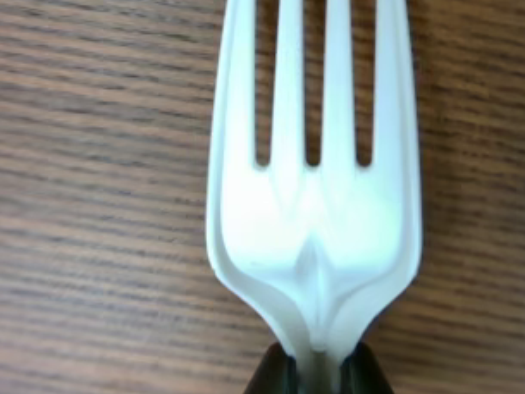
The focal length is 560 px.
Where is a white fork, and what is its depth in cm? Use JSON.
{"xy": [314, 227], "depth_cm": 8.3}
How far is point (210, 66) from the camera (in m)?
0.08
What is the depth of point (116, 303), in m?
0.10
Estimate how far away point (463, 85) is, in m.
0.08
